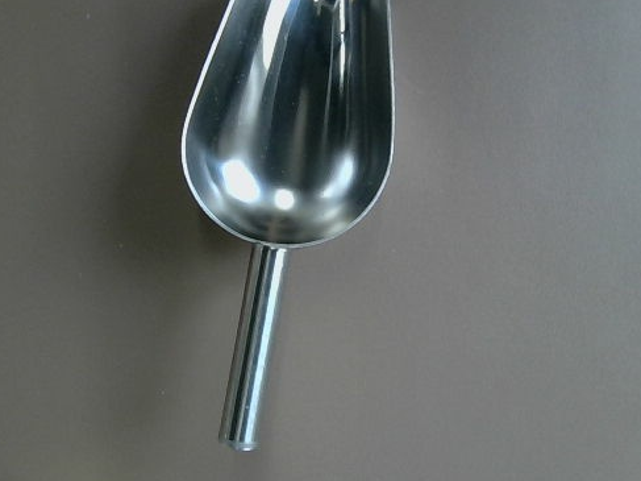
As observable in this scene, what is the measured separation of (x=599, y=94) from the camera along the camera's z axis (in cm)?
31.2

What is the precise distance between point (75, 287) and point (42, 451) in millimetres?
95

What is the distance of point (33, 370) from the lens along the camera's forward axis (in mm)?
330

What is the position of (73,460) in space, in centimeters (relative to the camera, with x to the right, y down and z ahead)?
(-13.8, 12.3, 33.4)

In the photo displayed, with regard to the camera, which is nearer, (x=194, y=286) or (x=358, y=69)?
(x=358, y=69)

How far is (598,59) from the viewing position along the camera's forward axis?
0.310 metres

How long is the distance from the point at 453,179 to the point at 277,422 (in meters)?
0.160

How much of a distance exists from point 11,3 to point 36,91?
47 millimetres

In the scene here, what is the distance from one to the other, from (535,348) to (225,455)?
0.176m

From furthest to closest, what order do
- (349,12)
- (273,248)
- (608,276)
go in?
(608,276) → (349,12) → (273,248)

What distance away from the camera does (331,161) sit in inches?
11.59

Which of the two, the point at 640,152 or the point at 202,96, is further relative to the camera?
the point at 640,152

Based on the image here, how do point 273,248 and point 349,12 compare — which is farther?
point 349,12

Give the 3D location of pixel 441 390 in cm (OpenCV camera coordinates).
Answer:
(6.5, 8.0, 32.6)

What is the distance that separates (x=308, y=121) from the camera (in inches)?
11.71

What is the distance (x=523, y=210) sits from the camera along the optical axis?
318 millimetres

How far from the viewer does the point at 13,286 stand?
0.327 meters

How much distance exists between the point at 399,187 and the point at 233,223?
0.094 meters

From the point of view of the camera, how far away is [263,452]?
1.086 feet

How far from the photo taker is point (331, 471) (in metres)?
0.331

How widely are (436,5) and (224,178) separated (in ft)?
0.455

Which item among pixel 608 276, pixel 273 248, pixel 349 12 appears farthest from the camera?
pixel 608 276

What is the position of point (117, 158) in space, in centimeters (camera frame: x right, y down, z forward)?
(-10.7, -4.3, 32.0)
